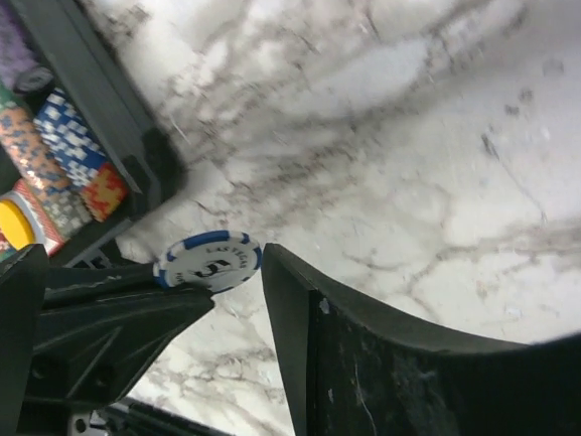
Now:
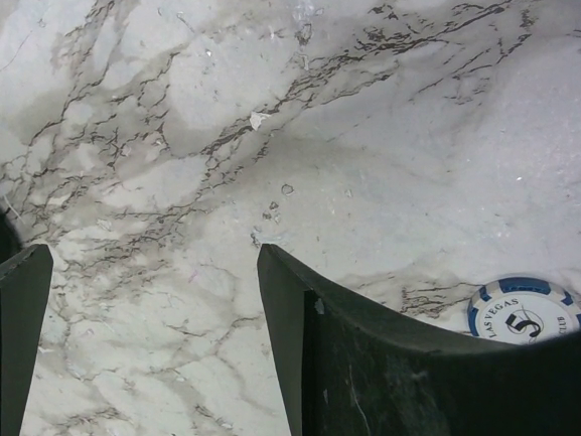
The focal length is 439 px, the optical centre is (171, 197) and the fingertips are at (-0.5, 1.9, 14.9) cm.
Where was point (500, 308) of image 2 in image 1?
out of view
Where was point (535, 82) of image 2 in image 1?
out of view
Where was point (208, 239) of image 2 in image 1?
[417, 146]
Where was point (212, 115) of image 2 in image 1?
out of view
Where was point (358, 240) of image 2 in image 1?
out of view
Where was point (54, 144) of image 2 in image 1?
[231, 48]
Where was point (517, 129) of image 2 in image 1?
out of view
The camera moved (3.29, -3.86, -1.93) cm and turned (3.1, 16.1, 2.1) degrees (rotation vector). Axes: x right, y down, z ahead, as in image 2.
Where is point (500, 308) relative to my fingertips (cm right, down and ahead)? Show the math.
Same point in image 1: out of view, so can't triangulate
Depth ≈ 19.2 cm
Right of the camera ≈ 14.6 cm
Down from the camera ≈ 4.9 cm
Offset = (right, down, depth) - fingertips = (14.6, 4.9, 19.2) - (-0.5, 1.9, 14.9) = (15.1, 3.0, 4.3) cm
If I closed now, would that point be between the fingertips? no
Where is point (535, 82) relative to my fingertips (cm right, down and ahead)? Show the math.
Same point in image 1: out of view, so can't triangulate
Depth ≈ 15.7 cm
Right of the camera ≈ 13.2 cm
Down from the camera ≈ -4.2 cm
Offset = (right, down, depth) - fingertips = (13.2, -4.2, 15.7) - (-0.5, 1.9, 14.9) = (13.7, -6.1, 0.8) cm
If I closed now, would that point be between the fingertips? no
